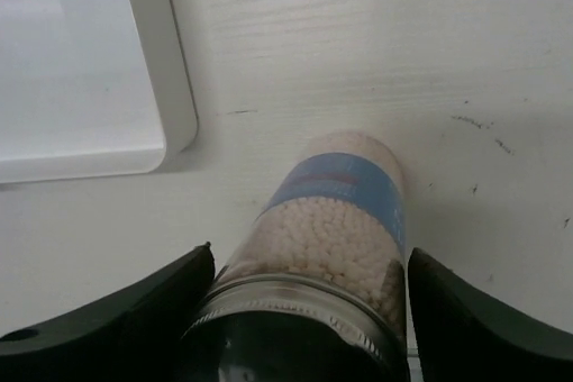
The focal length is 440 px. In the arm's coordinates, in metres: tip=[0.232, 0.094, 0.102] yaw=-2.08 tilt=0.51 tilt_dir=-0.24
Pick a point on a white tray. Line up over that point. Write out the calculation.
White tray: pixel (79, 93)
Spot straight below the gripper: (309, 256)
Offset right in the picture ≈ -0.143 m
Offset up in the picture ≈ 0.039 m
Picture right, in the arm's axes = (cos(yaw), sin(yaw)) = (cos(-2.08), sin(-2.08)) = (-0.487, -0.873)
Picture up, in the arm's axes = (-sin(yaw), cos(yaw)) = (0.873, -0.487)
Move = offset right × picture right + offset up × picture up = -0.143 × (-0.487, -0.873) + 0.039 × (0.873, -0.487) = (0.104, 0.106) m
Goal = tip + move = (0.232, 0.094) + (0.104, 0.106) = (0.336, 0.200) m
Distance to move = √(0.104² + 0.106²) = 0.148 m
Lined up already (within 0.02 m)? 0.148 ≥ 0.02, so no
